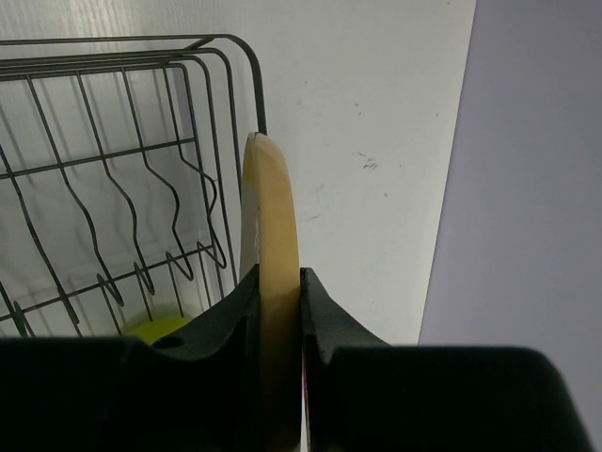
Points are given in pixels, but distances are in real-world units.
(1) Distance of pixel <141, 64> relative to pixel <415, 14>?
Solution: roughly 0.323m
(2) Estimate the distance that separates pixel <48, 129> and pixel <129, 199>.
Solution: roughly 0.085m
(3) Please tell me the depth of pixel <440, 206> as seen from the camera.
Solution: roughly 0.621m
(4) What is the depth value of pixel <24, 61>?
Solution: roughly 0.254m
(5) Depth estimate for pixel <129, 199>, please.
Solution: roughly 0.330m
